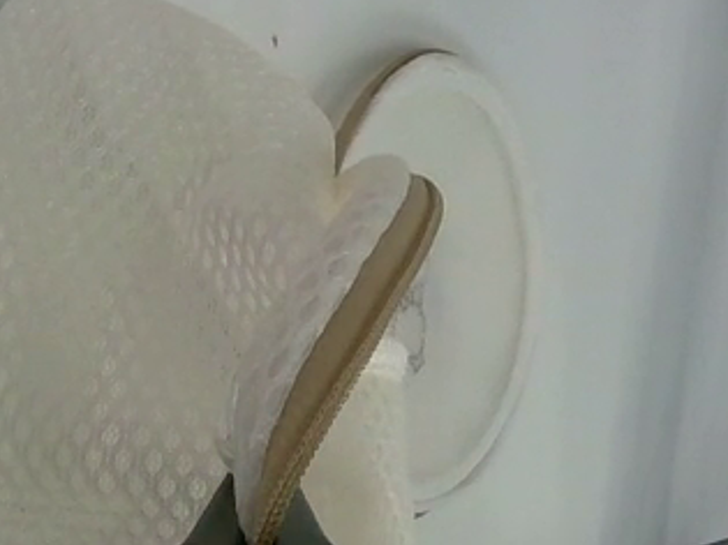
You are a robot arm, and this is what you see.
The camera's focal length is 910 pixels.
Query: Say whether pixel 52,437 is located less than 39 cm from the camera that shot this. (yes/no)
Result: yes
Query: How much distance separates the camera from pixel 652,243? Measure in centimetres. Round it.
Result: roughly 50 cm
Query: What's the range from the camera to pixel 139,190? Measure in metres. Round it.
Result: roughly 0.20 m
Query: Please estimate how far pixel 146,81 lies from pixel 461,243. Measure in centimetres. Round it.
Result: roughly 18 cm
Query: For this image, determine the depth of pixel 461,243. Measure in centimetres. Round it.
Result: roughly 36 cm
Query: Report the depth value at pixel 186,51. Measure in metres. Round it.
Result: roughly 0.22 m
